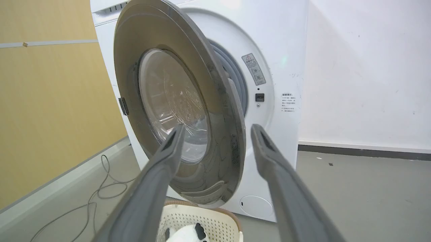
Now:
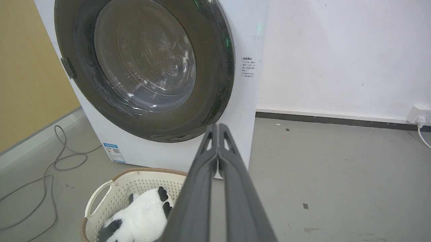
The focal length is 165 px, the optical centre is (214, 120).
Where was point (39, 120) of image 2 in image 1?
[90, 150]
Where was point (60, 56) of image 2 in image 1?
[118, 96]
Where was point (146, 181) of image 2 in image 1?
[183, 215]
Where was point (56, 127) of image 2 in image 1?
[102, 156]
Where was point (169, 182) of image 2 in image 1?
[206, 218]
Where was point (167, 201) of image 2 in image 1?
[204, 239]
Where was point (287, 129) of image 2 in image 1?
[330, 164]
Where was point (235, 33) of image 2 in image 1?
[275, 72]
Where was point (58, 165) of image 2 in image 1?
[101, 193]
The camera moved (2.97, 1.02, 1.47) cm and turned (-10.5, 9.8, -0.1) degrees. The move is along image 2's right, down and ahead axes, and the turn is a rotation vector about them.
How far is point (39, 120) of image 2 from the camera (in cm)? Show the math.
In image 1: (90, 150)
Lens distortion: too large to triangulate
Depth ~ 90.0 cm
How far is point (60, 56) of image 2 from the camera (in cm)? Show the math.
In image 1: (118, 96)
Lens distortion: too large to triangulate
Depth ~ 49.0 cm
